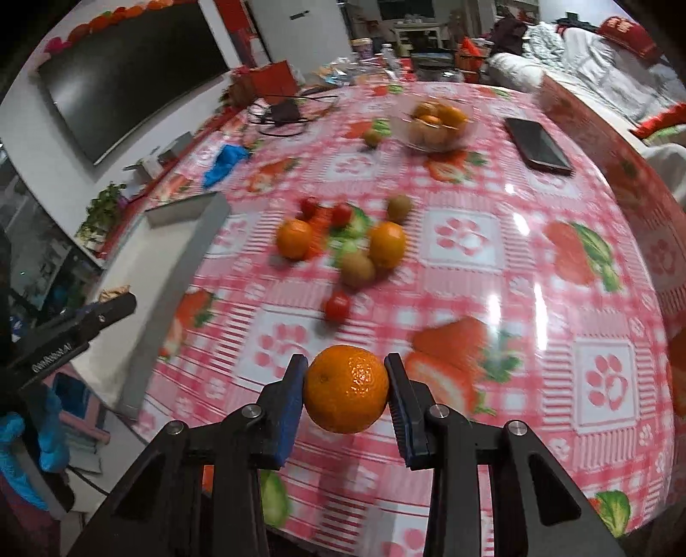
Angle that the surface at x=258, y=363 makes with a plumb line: 90°
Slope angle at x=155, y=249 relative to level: 1°
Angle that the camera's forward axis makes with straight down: 38°
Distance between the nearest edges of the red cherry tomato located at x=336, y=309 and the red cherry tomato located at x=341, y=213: 8.1 cm
